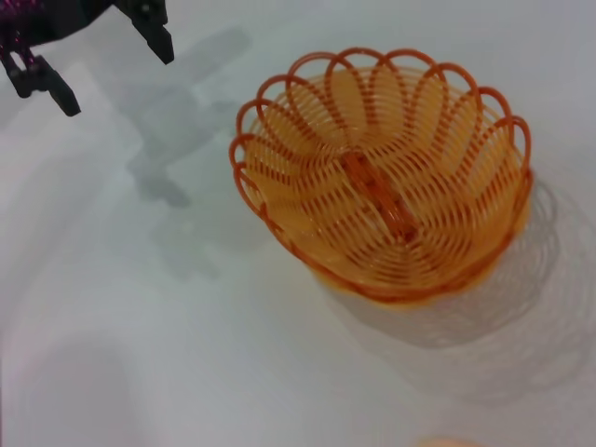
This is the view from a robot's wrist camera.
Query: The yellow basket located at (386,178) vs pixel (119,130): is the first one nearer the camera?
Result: yes
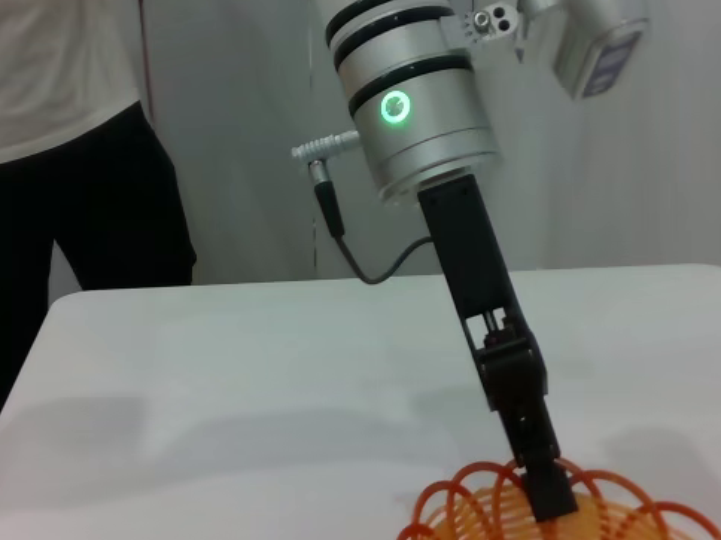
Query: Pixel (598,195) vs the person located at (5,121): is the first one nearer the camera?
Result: no
